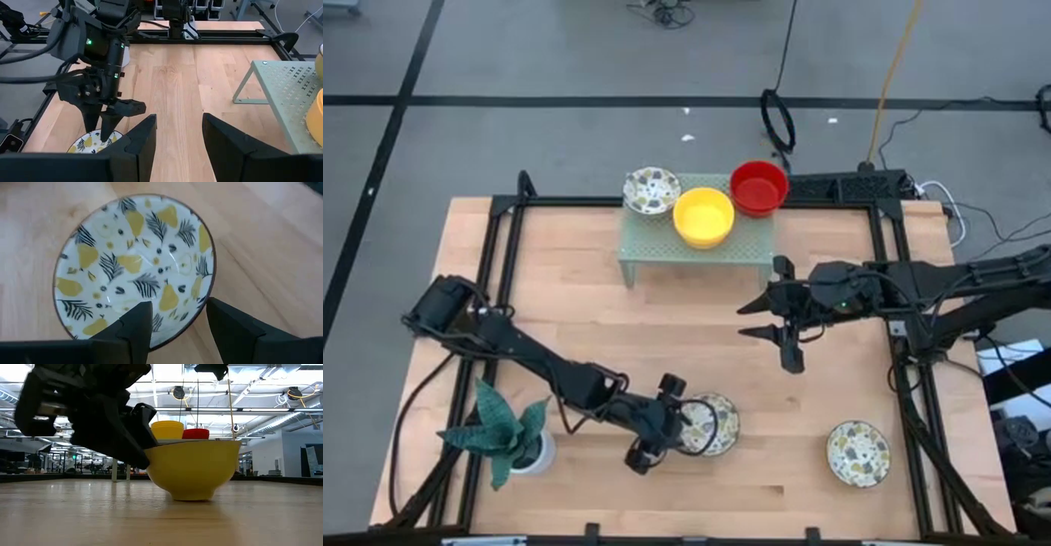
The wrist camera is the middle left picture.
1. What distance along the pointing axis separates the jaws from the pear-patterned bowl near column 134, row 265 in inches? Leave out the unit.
2.0
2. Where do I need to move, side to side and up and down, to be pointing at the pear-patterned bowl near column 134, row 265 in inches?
1.5 to the left, then 0.4 up
